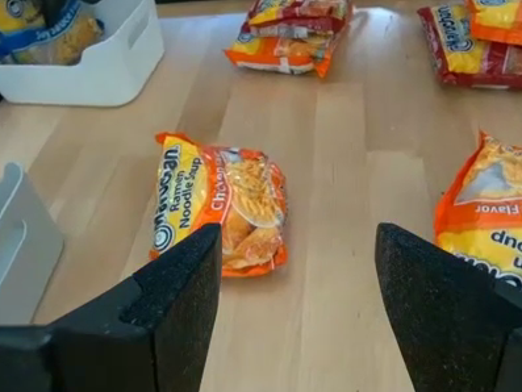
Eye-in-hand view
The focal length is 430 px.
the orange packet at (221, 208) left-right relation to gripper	left
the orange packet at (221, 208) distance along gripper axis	7.1 inches
